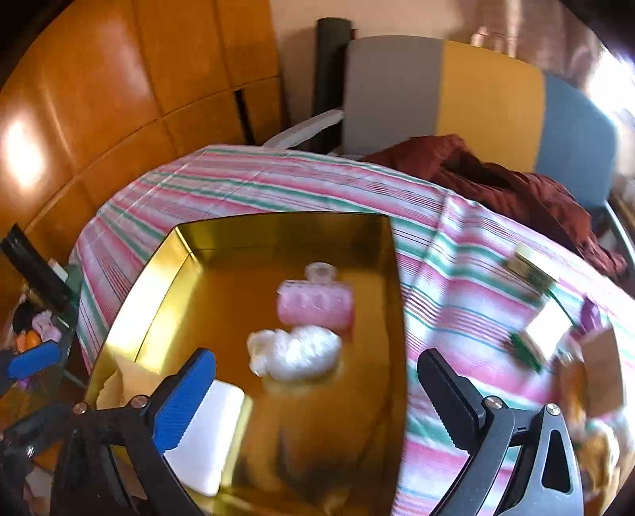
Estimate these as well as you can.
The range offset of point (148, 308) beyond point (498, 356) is 65 mm.
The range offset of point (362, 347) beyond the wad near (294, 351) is 35 mm.
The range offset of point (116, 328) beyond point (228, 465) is 44 mm.
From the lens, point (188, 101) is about 689 mm away.
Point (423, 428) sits 152 mm from the camera.
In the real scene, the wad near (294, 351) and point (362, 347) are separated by 67 mm, point to point.
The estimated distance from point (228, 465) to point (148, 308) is 199 mm.
